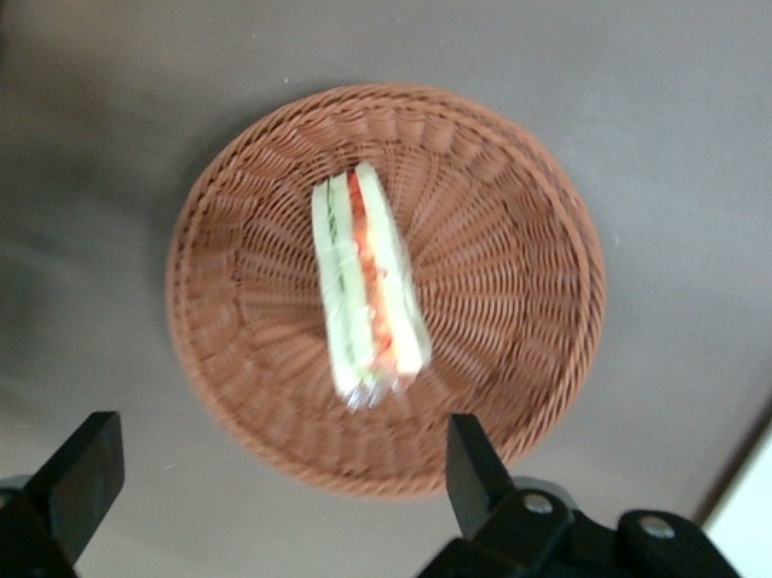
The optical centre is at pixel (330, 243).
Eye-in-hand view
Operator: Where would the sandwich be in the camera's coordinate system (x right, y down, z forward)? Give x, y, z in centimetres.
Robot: (2.1, 2.6, 32.8)
